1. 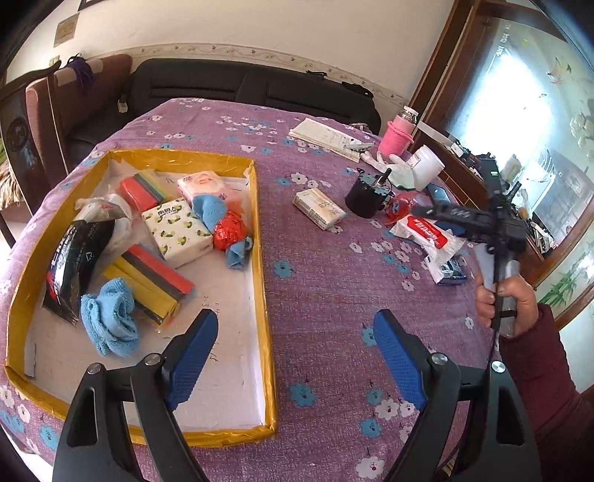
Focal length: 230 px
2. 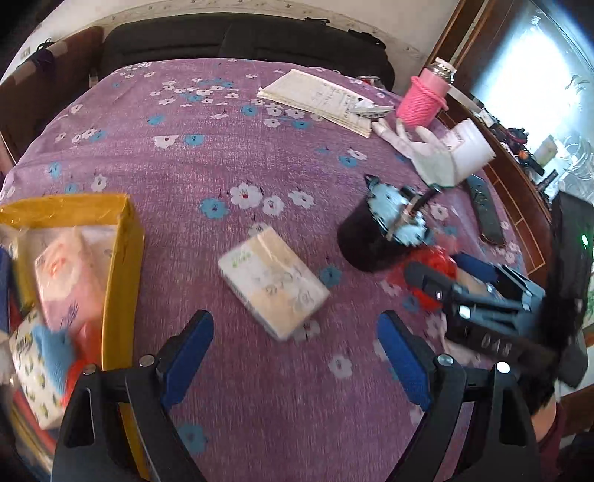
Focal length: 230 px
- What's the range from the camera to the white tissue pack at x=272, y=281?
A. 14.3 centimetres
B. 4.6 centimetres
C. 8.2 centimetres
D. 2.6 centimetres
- A. 14.3 centimetres
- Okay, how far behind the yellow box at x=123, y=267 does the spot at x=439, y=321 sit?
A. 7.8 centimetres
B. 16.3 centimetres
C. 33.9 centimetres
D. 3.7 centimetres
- A. 7.8 centimetres
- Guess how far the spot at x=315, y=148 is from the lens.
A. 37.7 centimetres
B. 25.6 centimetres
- B. 25.6 centimetres
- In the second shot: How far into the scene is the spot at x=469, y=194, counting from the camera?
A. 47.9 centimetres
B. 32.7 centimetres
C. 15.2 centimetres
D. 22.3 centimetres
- B. 32.7 centimetres
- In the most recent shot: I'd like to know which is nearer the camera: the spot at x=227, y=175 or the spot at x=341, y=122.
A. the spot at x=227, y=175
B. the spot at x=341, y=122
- A. the spot at x=227, y=175
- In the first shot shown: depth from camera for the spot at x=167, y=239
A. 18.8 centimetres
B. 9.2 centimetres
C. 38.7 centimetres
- A. 18.8 centimetres
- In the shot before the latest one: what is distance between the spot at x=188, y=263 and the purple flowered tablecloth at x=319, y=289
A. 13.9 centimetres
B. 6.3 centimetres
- A. 13.9 centimetres
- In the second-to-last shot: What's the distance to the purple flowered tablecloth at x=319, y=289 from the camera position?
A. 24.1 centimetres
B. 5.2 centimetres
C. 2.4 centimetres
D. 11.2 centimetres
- A. 24.1 centimetres
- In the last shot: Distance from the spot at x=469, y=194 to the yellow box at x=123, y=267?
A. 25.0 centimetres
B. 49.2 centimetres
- B. 49.2 centimetres
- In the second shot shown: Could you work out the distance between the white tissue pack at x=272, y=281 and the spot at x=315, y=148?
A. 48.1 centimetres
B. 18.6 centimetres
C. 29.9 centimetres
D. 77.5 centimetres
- B. 18.6 centimetres
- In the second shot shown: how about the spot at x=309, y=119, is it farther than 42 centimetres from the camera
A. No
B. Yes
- A. No
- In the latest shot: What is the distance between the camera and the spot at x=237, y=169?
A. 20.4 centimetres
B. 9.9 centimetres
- A. 20.4 centimetres
